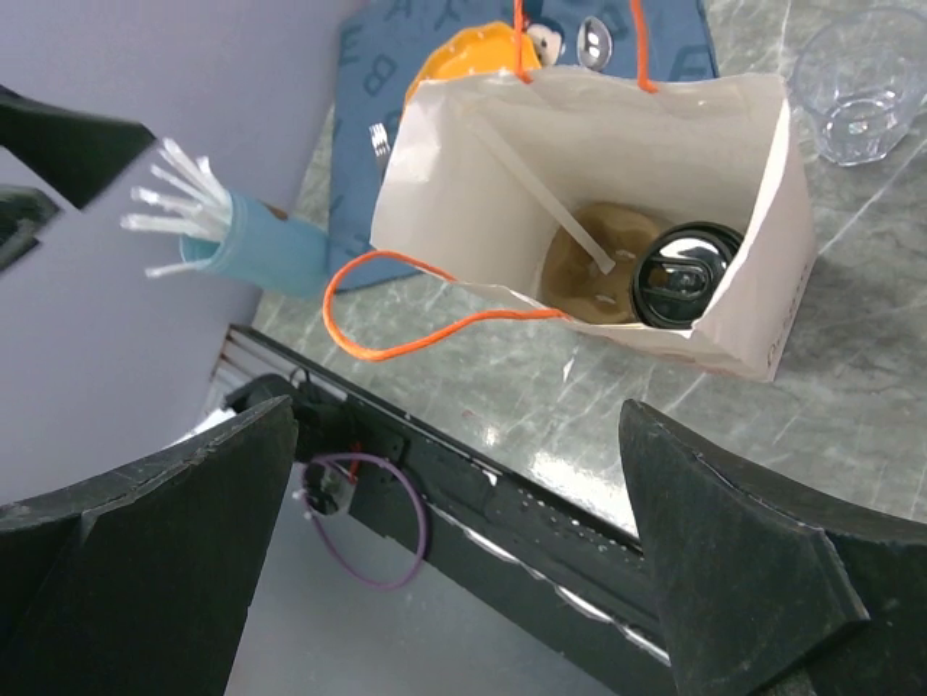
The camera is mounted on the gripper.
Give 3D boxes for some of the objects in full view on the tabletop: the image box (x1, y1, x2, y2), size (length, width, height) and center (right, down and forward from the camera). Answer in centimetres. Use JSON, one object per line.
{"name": "white paper bag", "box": [371, 67, 815, 380], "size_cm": [22.6, 13.0, 26.8], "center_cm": [11.3, -6.4, 40.6]}

